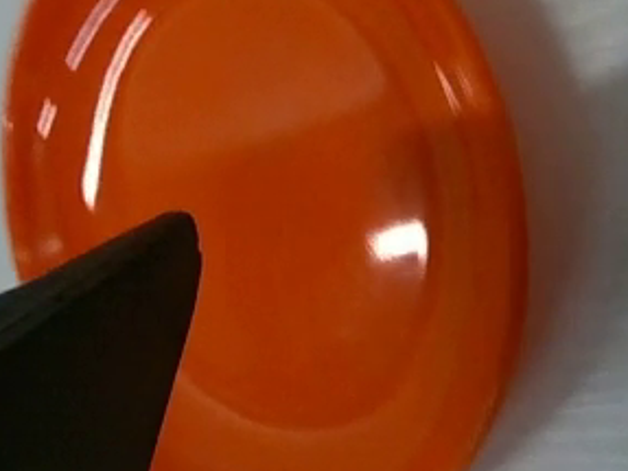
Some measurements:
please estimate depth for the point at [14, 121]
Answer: Roughly 235 millimeters from the viewpoint.
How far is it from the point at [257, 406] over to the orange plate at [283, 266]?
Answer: approx 36 millimeters
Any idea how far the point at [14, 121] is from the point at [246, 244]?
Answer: Looks like 75 millimeters.
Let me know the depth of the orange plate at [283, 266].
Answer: About 201 millimeters from the camera.
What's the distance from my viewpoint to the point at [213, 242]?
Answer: The depth is 214 millimeters.
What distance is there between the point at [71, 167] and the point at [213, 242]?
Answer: It's about 50 millimeters.
